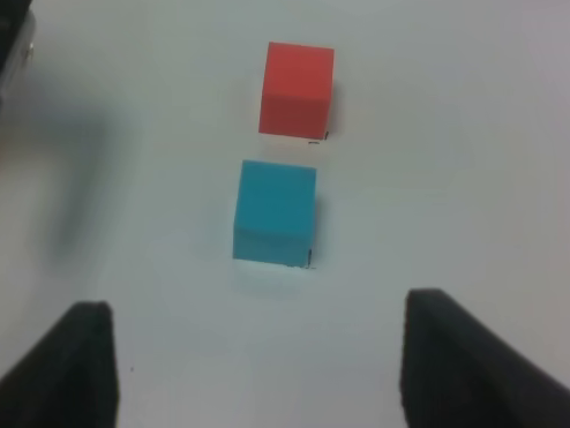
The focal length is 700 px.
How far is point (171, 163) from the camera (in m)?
0.429
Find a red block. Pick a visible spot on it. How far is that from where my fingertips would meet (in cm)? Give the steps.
Where the fingertips would meet: pixel (244, 327), depth ≈ 12.0 cm
Red block: pixel (298, 82), depth ≈ 41.3 cm
Ahead = object depth - fingertip depth = 41.3 - 12.0 = 29.3 cm
Right of the fingertips ≈ 3.8 cm
Down from the fingertips ≈ -7.1 cm
Distance = √(ahead² + right² + down²) = √(29.3² + 3.8² + (-7.1)²) = 30.4 cm
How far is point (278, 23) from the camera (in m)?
0.498
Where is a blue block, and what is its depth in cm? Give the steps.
Location: (275, 215)
Edge pixels: (270, 262), (281, 166)
Span in the image = √((281 - 270)² + (262 - 166)²) = 97 px
Real span ≈ 5.4 cm
Distance from the camera = focal length · real span / span in the image = 700 · 5.4 / 97 = 39.0 cm
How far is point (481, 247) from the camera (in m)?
0.404
